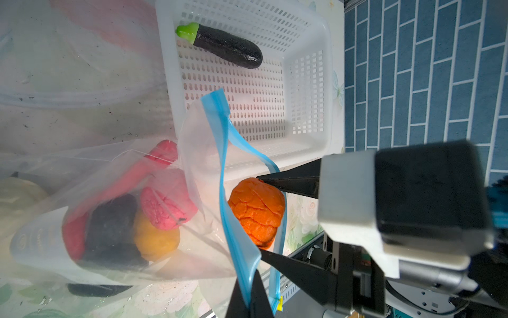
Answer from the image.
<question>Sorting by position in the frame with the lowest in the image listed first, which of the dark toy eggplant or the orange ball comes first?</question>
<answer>the orange ball</answer>
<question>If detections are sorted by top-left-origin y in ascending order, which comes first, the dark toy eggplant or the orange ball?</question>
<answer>the dark toy eggplant</answer>
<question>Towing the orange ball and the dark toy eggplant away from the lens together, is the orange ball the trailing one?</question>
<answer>yes</answer>
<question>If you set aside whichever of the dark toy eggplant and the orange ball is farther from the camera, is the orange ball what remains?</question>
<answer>yes</answer>
